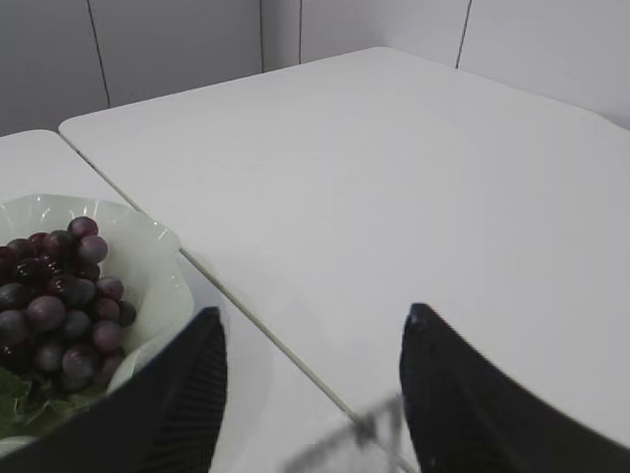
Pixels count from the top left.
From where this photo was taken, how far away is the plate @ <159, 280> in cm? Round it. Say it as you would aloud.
Thirty-two centimetres
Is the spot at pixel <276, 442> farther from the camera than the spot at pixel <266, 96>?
No
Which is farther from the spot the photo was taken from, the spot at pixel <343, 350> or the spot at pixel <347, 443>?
The spot at pixel <343, 350>
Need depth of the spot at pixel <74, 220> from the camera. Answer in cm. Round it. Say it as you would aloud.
Thirty-three centimetres
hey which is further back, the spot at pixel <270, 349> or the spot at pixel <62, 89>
The spot at pixel <62, 89>
